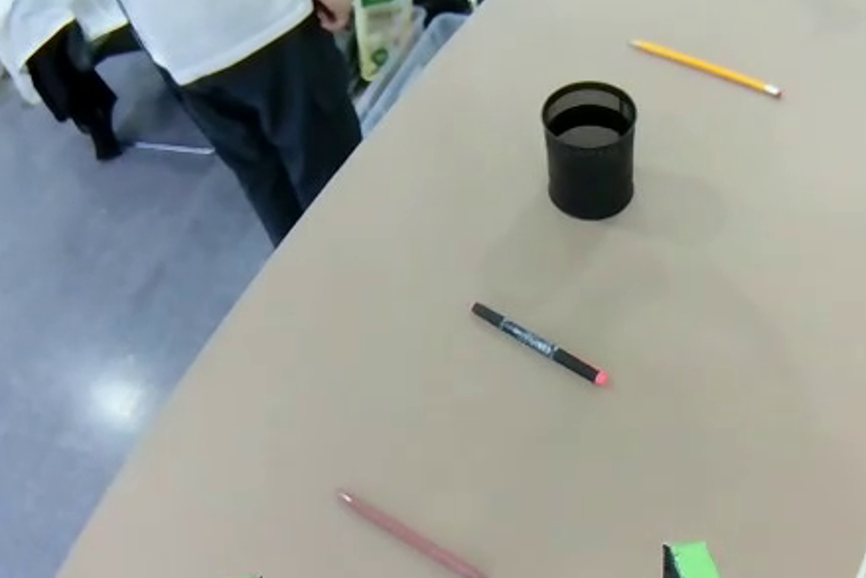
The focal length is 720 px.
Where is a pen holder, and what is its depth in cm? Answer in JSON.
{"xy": [586, 117], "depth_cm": 62.5}
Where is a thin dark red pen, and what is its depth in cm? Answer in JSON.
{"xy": [371, 513], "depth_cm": 56.6}
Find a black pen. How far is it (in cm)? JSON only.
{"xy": [482, 310], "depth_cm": 62.3}
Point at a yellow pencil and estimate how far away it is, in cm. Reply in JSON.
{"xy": [640, 44], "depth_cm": 74.3}
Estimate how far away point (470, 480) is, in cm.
56.7
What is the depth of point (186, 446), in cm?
62.5
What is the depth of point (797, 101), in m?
0.68
